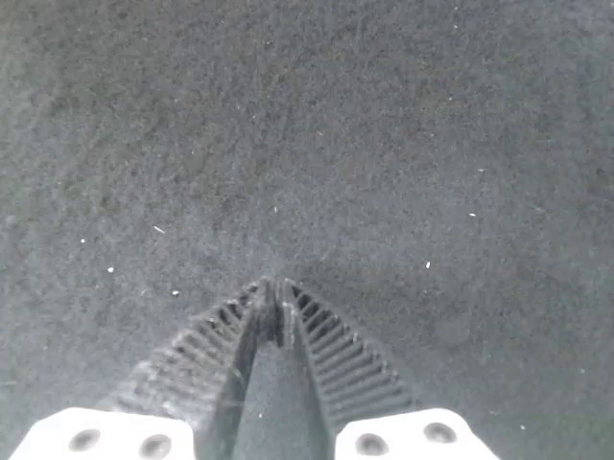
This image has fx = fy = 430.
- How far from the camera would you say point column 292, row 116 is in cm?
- 14.4 cm
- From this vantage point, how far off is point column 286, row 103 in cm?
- 14.5 cm
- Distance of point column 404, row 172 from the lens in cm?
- 14.1 cm
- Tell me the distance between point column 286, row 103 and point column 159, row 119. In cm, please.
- 4.3 cm
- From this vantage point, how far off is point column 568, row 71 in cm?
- 14.1 cm
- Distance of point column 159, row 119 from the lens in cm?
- 14.7 cm
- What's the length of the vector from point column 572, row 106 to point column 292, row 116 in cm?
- 9.0 cm
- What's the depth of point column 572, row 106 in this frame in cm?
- 14.0 cm
